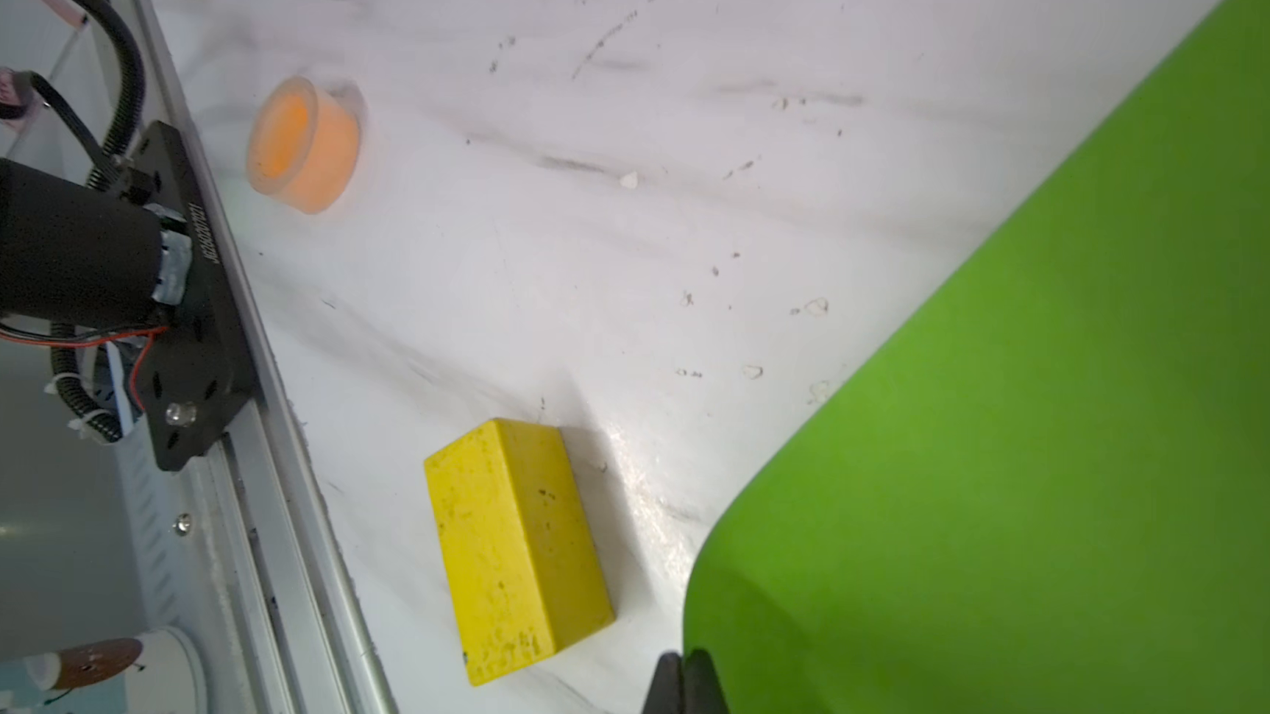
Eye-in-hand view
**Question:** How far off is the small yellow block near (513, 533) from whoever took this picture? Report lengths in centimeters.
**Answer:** 12.7 cm or so.

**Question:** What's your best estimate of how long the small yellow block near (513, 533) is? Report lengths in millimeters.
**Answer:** around 58 mm

